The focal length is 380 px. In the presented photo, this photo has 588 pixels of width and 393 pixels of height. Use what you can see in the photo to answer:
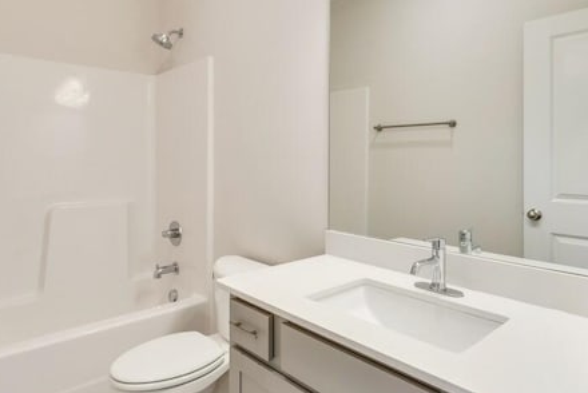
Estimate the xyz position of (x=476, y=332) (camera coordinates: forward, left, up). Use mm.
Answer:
(1069, -478, -356)

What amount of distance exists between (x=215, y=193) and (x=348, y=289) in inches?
45.0

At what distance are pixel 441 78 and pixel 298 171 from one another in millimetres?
687

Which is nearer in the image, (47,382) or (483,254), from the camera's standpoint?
(483,254)

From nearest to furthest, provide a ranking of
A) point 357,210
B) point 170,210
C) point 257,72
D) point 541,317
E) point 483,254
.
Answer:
point 541,317 → point 483,254 → point 357,210 → point 257,72 → point 170,210

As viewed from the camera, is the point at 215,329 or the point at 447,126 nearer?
the point at 447,126

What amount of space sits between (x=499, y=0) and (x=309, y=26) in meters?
0.72

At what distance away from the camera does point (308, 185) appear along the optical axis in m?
1.67

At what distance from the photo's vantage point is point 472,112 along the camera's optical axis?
4.10 feet

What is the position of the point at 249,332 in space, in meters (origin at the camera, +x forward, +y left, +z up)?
(1.14, 0.14, -0.40)

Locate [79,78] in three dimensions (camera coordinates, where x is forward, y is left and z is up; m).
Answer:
(2.26, 1.34, 0.74)

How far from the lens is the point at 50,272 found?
2164mm

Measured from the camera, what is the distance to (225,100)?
80.8 inches

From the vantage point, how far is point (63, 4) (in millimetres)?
2217

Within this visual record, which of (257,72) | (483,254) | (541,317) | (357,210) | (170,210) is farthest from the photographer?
(170,210)

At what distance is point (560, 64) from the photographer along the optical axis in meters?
1.06

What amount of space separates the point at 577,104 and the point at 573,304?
0.51 m

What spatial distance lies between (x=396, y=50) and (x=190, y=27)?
146 cm

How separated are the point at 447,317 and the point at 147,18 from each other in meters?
2.62

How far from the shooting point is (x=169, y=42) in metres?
2.37

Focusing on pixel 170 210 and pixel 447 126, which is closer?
pixel 447 126

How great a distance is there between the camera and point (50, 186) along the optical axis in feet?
7.20

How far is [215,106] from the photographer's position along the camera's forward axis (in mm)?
2127
